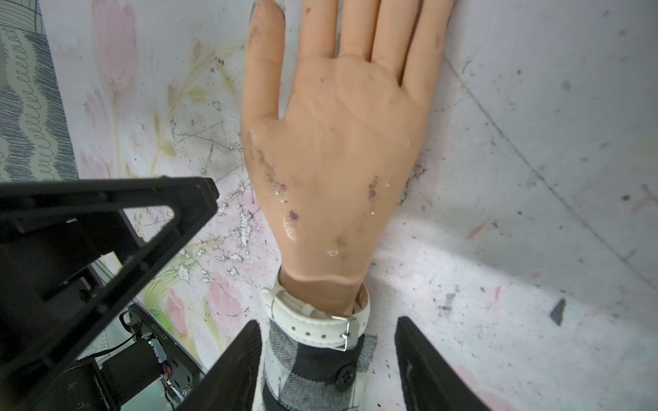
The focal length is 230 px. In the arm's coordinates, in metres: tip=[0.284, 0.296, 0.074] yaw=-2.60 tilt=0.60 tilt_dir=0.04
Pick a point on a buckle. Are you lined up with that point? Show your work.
Buckle: at (350, 334)
Spot straight below the gripper: (355, 298)
Gap right in the picture ≈ 0.001 m
Gap up in the picture ≈ -0.014 m
Picture right, in the arm's axes = (cos(yaw), sin(yaw)) = (cos(-2.60), sin(-2.60)) = (-0.857, -0.516)
Picture up, in the arm's axes = (-sin(yaw), cos(yaw)) = (0.516, -0.857)
Move = gap right × picture right + gap up × picture up = 0.001 × (-0.857, -0.516) + (-0.014) × (0.516, -0.857) = (-0.008, 0.011) m
Goal = tip + move = (0.284, 0.296) + (-0.008, 0.011) = (0.276, 0.307) m
Distance to move = √((-0.008)² + 0.011²) = 0.014 m
Lined up (within 0.02 m)? 0.014 < 0.02, so yes
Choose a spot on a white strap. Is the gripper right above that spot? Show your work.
White strap: at (320, 330)
Spot straight below the gripper: (355, 298)
Gap right in the picture ≈ -0.010 m
Gap up in the picture ≈ -0.009 m
Picture right, in the arm's axes = (cos(yaw), sin(yaw)) = (cos(-2.60), sin(-2.60)) = (-0.857, -0.516)
Picture up, in the arm's axes = (-sin(yaw), cos(yaw)) = (0.516, -0.857)
Move = gap right × picture right + gap up × picture up = -0.010 × (-0.857, -0.516) + (-0.009) × (0.516, -0.857) = (0.004, 0.013) m
Goal = tip + move = (0.284, 0.296) + (0.004, 0.013) = (0.288, 0.309) m
Distance to move = √(0.004² + 0.013²) = 0.014 m
Lined up (within 0.02 m)? 0.014 < 0.02, so yes
